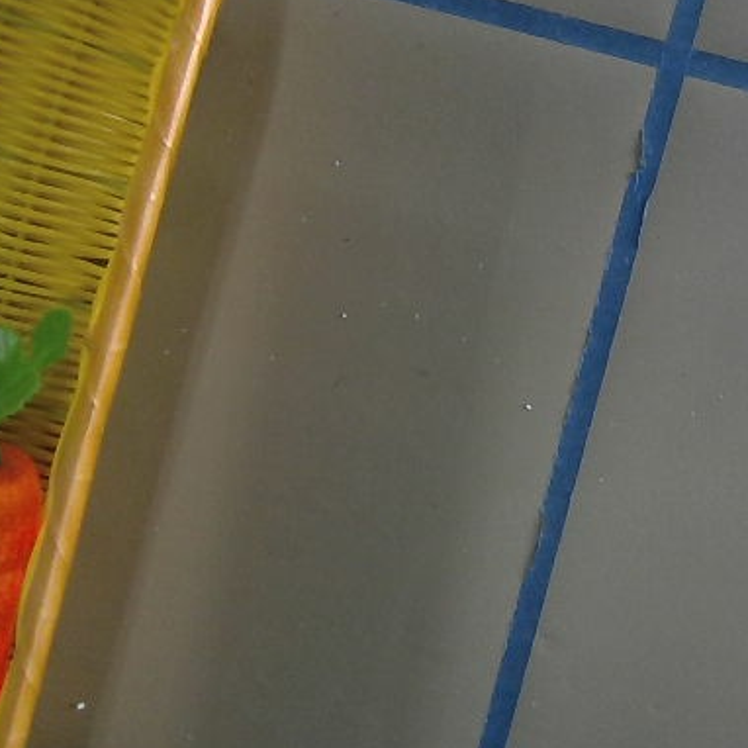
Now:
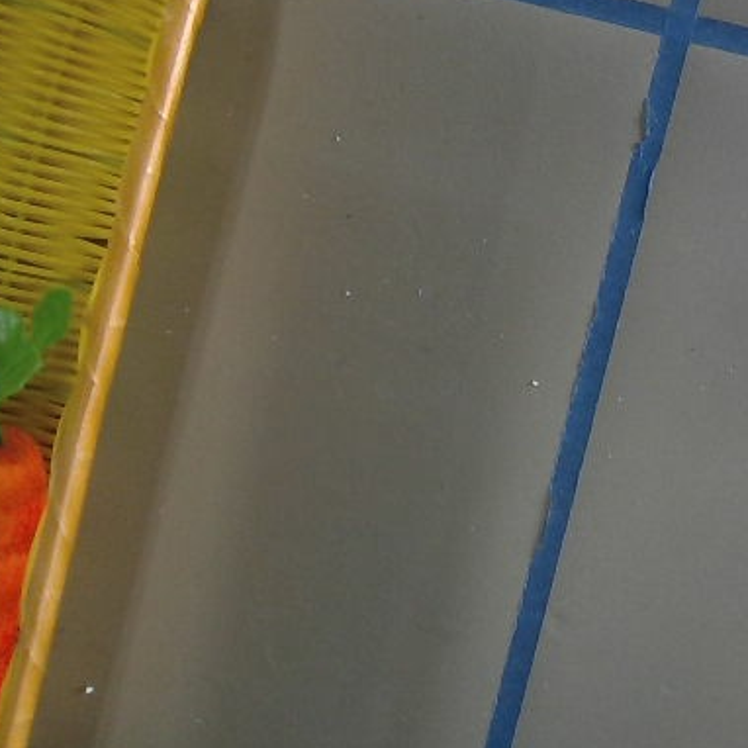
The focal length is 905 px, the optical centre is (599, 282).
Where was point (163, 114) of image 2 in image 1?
[167, 142]
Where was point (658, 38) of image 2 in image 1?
[655, 70]
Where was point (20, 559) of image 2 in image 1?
[16, 576]
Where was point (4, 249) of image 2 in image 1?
[3, 268]
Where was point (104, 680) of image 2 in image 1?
[96, 697]
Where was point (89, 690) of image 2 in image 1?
[80, 706]
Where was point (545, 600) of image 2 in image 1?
[535, 620]
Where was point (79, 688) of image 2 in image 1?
[71, 704]
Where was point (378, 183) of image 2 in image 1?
[377, 208]
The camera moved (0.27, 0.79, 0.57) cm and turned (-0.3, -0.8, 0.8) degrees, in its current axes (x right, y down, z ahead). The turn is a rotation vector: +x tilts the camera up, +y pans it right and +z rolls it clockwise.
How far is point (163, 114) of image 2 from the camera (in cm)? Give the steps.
In image 1: (167, 142)
Lens distortion: small
Without the rotation = (167, 142) rotated by (0.3, 0.8, -0.8) degrees = (180, 144)
Shift in y = 144 - 114 = 30 px
Pixels from centre = 144 - 282 = -138 px
Depth = (focal length * move down - pixels from centre * move ahead) / shift = (905 * 0.79 - (-138) * 0.57) / 30 = (714.95 - (-78.66)) / 30 = 793.61 / 30 = 26.5 cm
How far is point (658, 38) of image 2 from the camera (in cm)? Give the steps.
In image 1: (655, 70)
Lens distortion: small
Without the rotation = (655, 70) rotated by (0.3, 0.8, -0.8) degrees = (665, 64)
Shift in y = 64 - 38 = 26 px
Pixels from centre = 64 - 282 = -218 px
Depth = (focal length * move down - pixels from centre * move ahead) / shift = (905 * 0.79 - (-218) * 0.57) / 26 = (714.95 - (-124.26)) / 26 = 839.21 / 26 = 32.3 cm
